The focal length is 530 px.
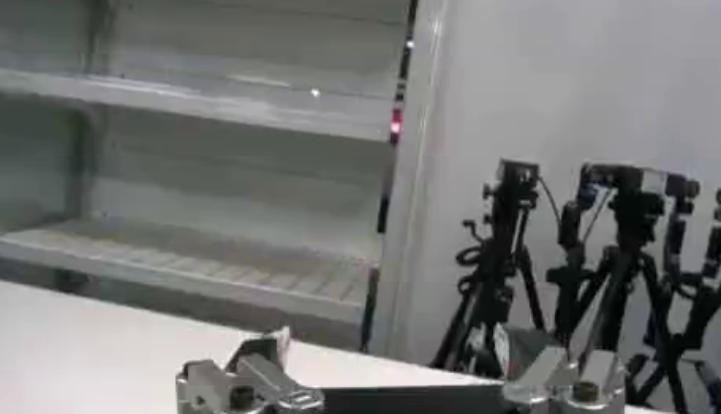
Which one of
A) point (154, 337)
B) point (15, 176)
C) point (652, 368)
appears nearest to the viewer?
point (154, 337)

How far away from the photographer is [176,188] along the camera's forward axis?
4.903 ft

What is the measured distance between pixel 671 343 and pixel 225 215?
1.163m

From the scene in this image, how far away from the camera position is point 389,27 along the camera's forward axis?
1376mm

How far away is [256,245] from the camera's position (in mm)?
1448

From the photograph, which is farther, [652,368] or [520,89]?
[520,89]

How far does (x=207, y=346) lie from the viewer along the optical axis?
616 millimetres

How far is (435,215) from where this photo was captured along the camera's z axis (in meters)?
1.477

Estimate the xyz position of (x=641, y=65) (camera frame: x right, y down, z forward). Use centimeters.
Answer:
(77.1, -38.7, 141.4)

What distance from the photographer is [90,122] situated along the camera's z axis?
151.1cm

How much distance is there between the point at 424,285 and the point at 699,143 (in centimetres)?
86.2

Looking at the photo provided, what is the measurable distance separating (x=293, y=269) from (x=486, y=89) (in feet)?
2.397

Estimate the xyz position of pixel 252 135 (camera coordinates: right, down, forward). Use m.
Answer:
(-0.291, -0.192, 1.442)

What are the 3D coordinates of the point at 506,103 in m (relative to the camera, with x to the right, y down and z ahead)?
(0.411, -0.288, 1.462)

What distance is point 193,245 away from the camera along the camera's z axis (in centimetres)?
136.5

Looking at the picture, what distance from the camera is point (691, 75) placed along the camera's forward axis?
139.7 centimetres

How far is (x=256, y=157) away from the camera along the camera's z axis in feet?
4.735

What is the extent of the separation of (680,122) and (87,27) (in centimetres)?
164.5

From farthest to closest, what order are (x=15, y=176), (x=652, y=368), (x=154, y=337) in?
1. (x=15, y=176)
2. (x=652, y=368)
3. (x=154, y=337)

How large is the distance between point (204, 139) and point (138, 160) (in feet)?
0.691

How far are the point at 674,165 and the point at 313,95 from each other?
102.0 cm

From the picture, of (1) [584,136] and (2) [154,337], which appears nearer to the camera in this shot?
(2) [154,337]

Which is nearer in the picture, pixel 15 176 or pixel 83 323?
pixel 83 323
